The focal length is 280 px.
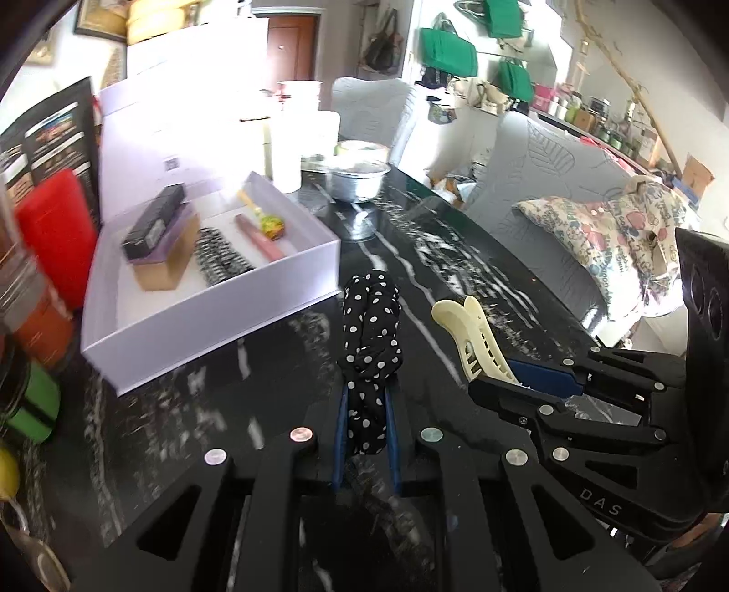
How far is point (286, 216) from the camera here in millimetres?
284

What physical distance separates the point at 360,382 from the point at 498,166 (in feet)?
1.93

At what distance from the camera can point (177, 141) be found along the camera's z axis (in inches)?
10.70

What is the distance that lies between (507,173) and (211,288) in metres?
0.58

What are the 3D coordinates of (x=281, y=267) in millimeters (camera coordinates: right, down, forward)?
(-60, -30, 197)

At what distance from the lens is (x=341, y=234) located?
0.33m

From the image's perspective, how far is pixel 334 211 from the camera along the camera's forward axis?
369 mm

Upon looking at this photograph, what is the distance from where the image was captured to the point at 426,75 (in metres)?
1.38

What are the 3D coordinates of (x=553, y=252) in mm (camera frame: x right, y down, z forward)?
(350, -104, 421)

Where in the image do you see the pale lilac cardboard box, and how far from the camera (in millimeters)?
[220, 328], 194 millimeters

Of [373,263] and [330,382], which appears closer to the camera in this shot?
[330,382]

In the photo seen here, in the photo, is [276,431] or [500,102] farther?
[500,102]

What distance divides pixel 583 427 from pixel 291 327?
21.2 cm

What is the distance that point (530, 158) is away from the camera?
1.436 feet

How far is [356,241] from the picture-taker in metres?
0.32

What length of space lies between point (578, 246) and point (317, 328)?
1.271 feet

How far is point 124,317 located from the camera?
202 millimetres

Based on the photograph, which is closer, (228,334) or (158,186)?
(228,334)
